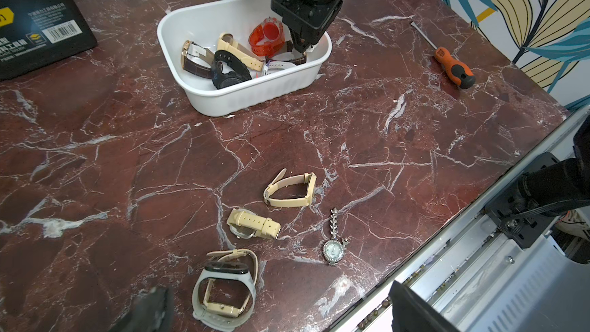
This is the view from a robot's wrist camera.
- Based on the photo, which is closer to the gripper's fingertips: the cream-strapped watch @ column 307, row 178 or the white storage box @ column 197, row 23?
- the cream-strapped watch
- Tell me if the fingertips are on the left or right side of the beige-strapped watch @ column 228, row 44 as seen in the image.
- right
- Where is the cream-strapped watch @ column 307, row 178 vertically in the frame compared to the beige-strapped watch @ column 228, row 44, up or down?
- down
- Moving forward 10 cm, would the gripper's fingertips go farther than the beige-strapped watch @ column 228, row 44? True or false?
- false
